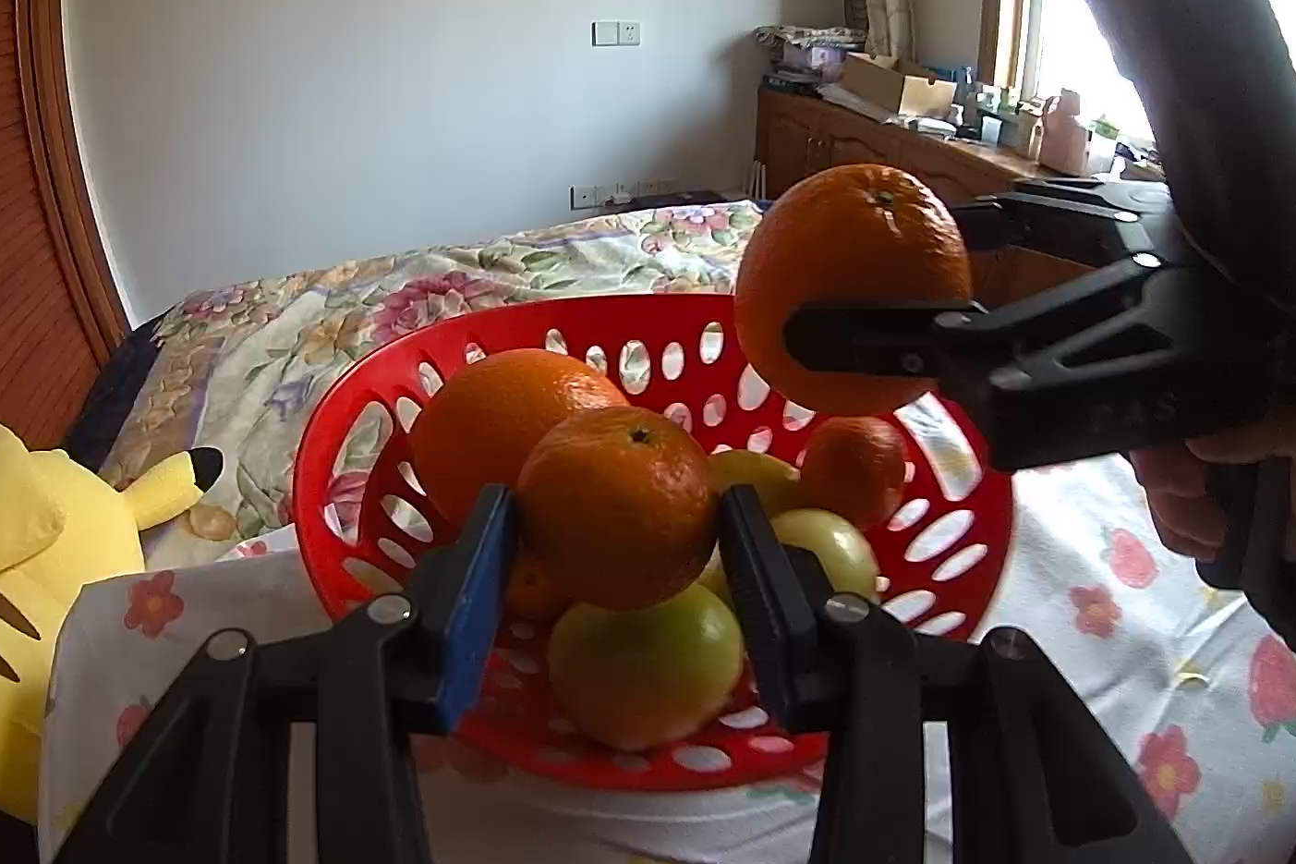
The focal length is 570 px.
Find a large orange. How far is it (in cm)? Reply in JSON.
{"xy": [486, 419], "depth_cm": 18.7}
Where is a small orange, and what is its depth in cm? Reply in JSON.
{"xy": [619, 502], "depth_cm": 10.7}
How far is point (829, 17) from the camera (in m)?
1.91
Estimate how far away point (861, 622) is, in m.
0.07
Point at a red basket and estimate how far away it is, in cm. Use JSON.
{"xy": [671, 352], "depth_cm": 29.1}
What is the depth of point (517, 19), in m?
1.58
